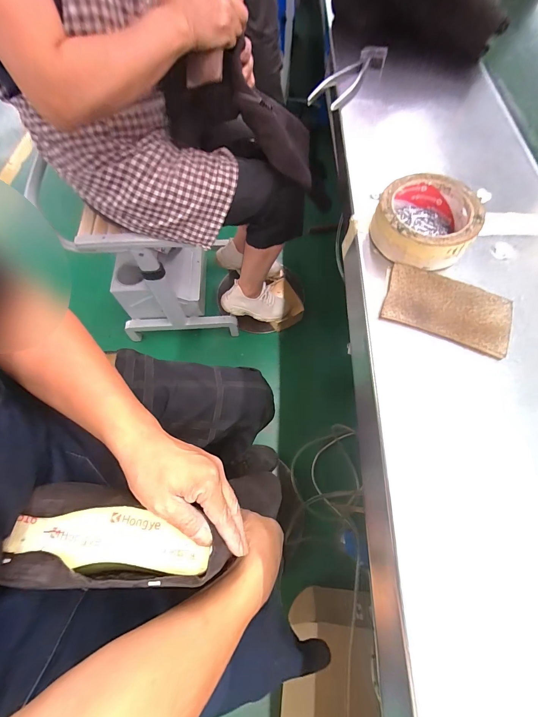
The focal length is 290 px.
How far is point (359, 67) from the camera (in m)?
0.439
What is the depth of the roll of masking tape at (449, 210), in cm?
30.5
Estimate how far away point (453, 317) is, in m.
0.279
